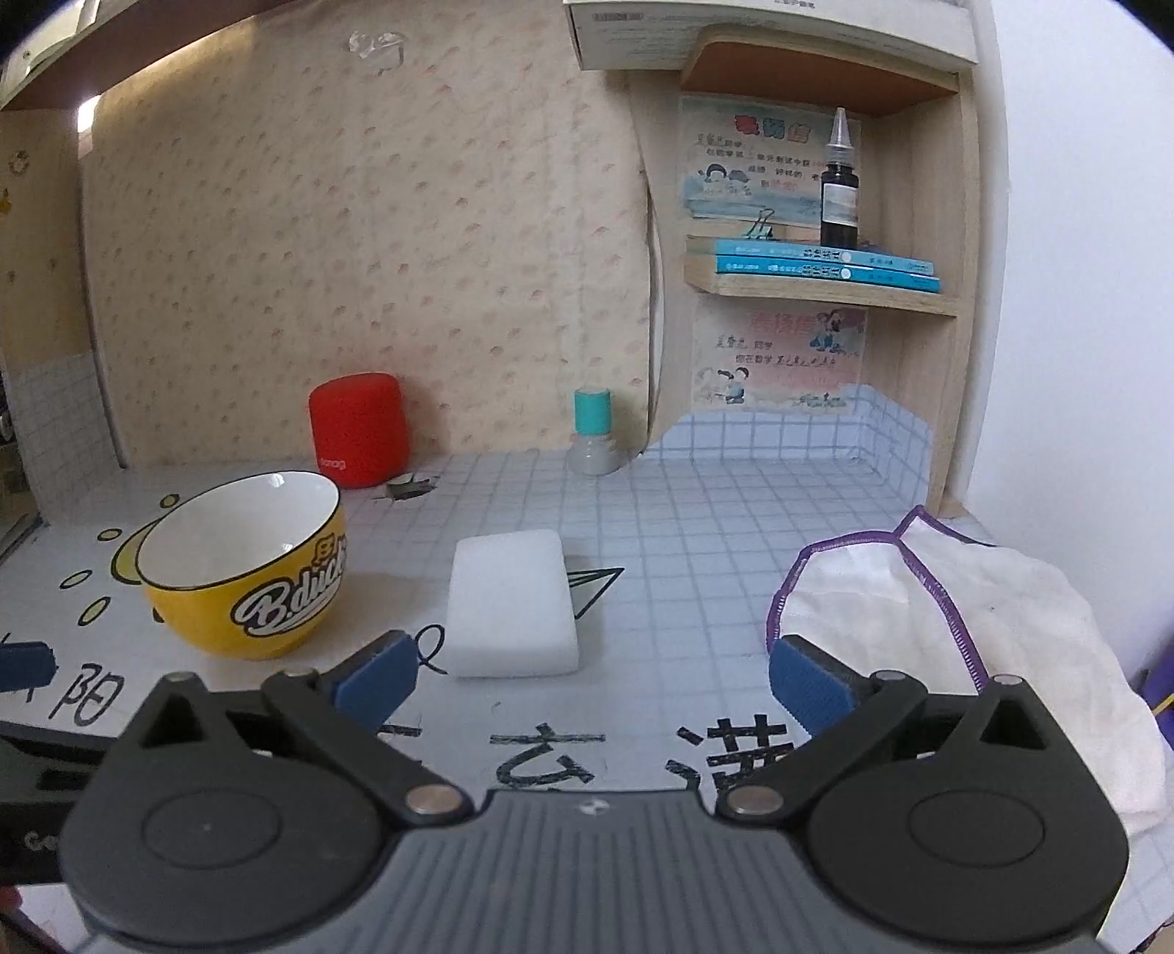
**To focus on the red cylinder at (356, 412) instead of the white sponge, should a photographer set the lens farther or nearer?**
farther

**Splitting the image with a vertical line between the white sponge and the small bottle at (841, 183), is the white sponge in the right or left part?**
left

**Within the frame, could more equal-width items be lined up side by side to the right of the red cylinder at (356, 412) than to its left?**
yes

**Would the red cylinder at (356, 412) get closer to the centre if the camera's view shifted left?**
yes

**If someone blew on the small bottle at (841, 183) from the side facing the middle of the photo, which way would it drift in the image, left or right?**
right

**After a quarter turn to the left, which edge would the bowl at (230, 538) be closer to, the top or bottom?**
bottom

